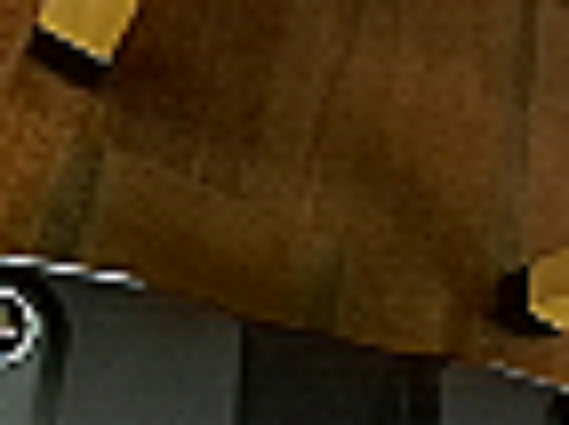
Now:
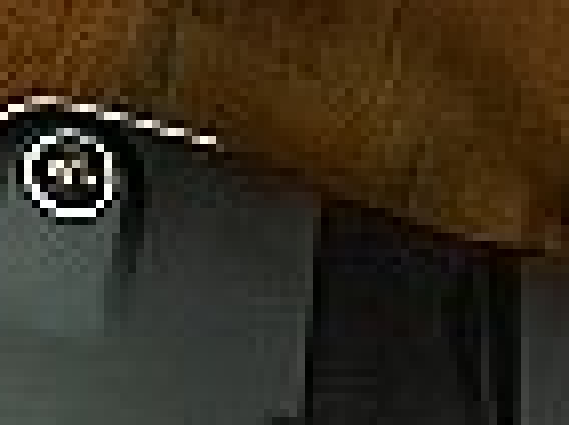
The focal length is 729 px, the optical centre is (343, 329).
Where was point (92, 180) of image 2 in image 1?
[11, 332]
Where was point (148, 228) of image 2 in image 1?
[68, 372]
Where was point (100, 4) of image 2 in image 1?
[25, 140]
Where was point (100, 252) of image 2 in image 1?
[20, 400]
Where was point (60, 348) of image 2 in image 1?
out of view
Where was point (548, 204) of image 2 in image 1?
[470, 302]
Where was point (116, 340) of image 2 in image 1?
out of view
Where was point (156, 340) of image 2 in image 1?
out of view
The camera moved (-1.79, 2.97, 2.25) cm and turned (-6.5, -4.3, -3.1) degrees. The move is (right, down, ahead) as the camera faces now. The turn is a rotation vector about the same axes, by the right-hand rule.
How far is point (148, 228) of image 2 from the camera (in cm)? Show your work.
In image 1: (68, 372)
Lens distortion: small
Without the rotation = (68, 372) rotated by (6.5, 4.3, 3.1) degrees = (129, 276)
Parallax in y = 276 - 228 = 48 px
Pixels from centre = 276 - 329 = -53 px
Depth = (focal length × move down - pixels from centre × move ahead) / parallax = (729 × 2.97 - (-53) × 2.25) / 48 = (2165.13 - (-119.25)) / 48 = 2284.38 / 48 = 47.6 cm
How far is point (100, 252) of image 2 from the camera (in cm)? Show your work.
In image 1: (20, 400)
Lens distortion: small
Without the rotation = (20, 400) rotated by (6.5, 4.3, 3.1) degrees = (83, 301)
Parallax in y = 301 - 252 = 49 px
Pixels from centre = 301 - 329 = -28 px
Depth = (focal length × move down - pixels from centre × move ahead) / parallax = (729 × 2.97 - (-28) × 2.25) / 49 = (2165.13 - (-63)) / 49 = 2228.13 / 49 = 45.5 cm
